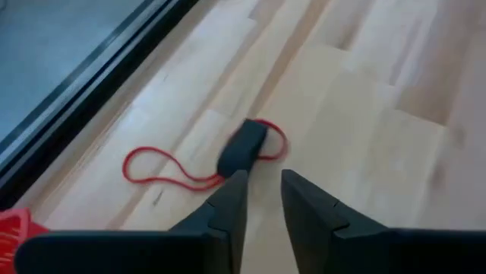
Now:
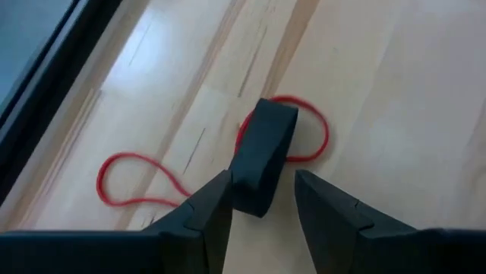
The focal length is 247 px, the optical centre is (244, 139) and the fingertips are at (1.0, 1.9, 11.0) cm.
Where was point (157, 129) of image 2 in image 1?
[172, 133]
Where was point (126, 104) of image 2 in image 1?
[150, 115]
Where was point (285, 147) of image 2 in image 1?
[257, 149]
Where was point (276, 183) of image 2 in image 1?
[250, 170]
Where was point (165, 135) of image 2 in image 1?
[178, 137]
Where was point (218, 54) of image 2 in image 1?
[220, 90]
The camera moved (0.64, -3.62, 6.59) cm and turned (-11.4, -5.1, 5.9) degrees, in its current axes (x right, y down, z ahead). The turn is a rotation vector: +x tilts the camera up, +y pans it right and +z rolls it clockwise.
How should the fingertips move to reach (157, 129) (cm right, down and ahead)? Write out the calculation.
In image 1: (172, 133)
Lens distortion: small
Corrected for the turn = (172, 133) rotated by (11.4, 5.1, -5.9) degrees = (191, 90)
Parallax in y = 90 - 129 = -39 px
Pixels from centre = 90 - 139 = -49 px
Depth = (focal length × move down - pixels from centre × move ahead) / parallax = (247 × (-3.62) - (-49) × 6.59) / (-39) = (-894.14 - (-322.91)) / (-39) = -571.23 / (-39) = 14.6 cm
Right of the camera = (x - centre x) × depth / focal length = (157 - 244) × 14.6 / 247 = -5.1 cm
Down from the camera = (y - centre y) × depth / focal length = (129 - 139) × 14.6 / 247 = -0.6 cm
Offset = (right, down, depth) - fingertips = (-5.1, -0.6, 14.6) - (1.0, 1.9, 11.0) = (-6.1, -2.5, 3.6) cm
Would closing now pinch that exact spot? no
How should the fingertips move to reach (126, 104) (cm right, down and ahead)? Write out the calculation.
In image 1: (150, 115)
Lens distortion: small
Corrected for the turn = (150, 115) rotated by (11.4, 5.1, -5.9) degrees = (167, 74)
Parallax in x = 167 - 126 = 41 px
Pixels from centre = 167 - 244 = -77 px
Depth = (focal length × move right - pixels from centre × move ahead) / parallax = (247 × 0.64 - (-77) × 6.59) / 41 = (158.08 - (-507.43)) / 41 = 665.51 / 41 = 16.2 cm
Right of the camera = (x - centre x) × depth / focal length = (126 - 244) × 16.2 / 247 = -7.7 cm
Down from the camera = (y - centre y) × depth / focal length = (104 - 139) × 16.2 / 247 = -2.3 cm
Offset = (right, down, depth) - fingertips = (-7.7, -2.3, 16.2) - (1.0, 1.9, 11.0) = (-8.7, -4.2, 5.2) cm
Would closing now pinch that exact spot? no
